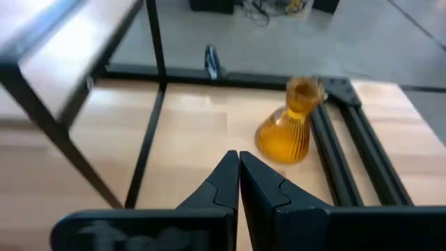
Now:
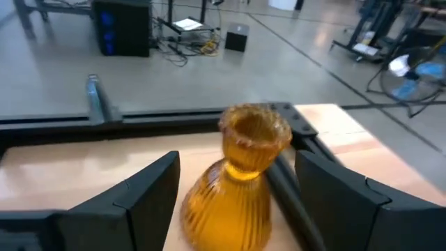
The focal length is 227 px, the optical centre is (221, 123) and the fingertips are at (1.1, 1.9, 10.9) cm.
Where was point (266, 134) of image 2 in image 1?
[311, 94]
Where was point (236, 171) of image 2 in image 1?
[291, 113]
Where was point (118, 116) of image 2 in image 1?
[225, 74]
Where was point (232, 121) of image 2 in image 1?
[293, 85]
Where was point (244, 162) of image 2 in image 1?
[295, 109]
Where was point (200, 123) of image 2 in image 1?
[279, 84]
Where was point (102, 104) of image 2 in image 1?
[216, 65]
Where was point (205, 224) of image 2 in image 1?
[267, 141]
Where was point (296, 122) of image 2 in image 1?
[347, 94]
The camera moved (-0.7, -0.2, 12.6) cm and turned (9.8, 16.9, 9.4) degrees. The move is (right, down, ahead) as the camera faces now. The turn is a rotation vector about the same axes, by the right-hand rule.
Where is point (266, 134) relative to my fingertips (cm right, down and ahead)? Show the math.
In image 1: (311, 94)
Lens distortion: small
Corrected for the turn = (311, 94) rotated by (-9.8, -16.9, -9.4) degrees = (237, 126)
Parallax in x = 237 - 266 = -29 px
Pixels from centre = 237 - 221 = 16 px
Depth = (focal length × move right - pixels from centre × move ahead) / parallax = (227 × (-0.7) - 16 × 12.6) / (-29) = (-158.9 - 201.6) / (-29) = -360.5 / (-29) = 12.4 cm
Right of the camera = (x - centre x) × depth / focal length = (266 - 221) × 12.4 / 227 = 2.5 cm
Down from the camera = (y - centre y) × depth / focal length = (134 - 123) × 12.4 / 227 = 0.6 cm
Offset = (right, down, depth) - fingertips = (2.5, 0.6, 12.4) - (1.1, 1.9, 10.9) = (1.4, -1.3, 1.5) cm
Between the fingers? no
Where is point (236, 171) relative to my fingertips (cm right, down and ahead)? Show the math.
In image 1: (291, 113)
Lens distortion: small
Corrected for the turn = (291, 113) rotated by (-9.8, -16.9, -9.4) degrees = (223, 146)
Parallax in y = 146 - 171 = -25 px
Pixels from centre = 146 - 123 = 23 px
Depth = (focal length × move down - pixels from centre × move ahead) / parallax = (227 × (-0.2) - 23 × 12.6) / (-25) = (-45.4 - 289.8) / (-25) = -335.2 / (-25) = 13.4 cm
Right of the camera = (x - centre x) × depth / focal length = (236 - 221) × 13.4 / 227 = 0.9 cm
Down from the camera = (y - centre y) × depth / focal length = (171 - 123) × 13.4 / 227 = 2.8 cm
Offset = (right, down, depth) - fingertips = (0.9, 2.8, 13.4) - (1.1, 1.9, 10.9) = (-0.2, 0.9, 2.5) cm
Between the fingers? no
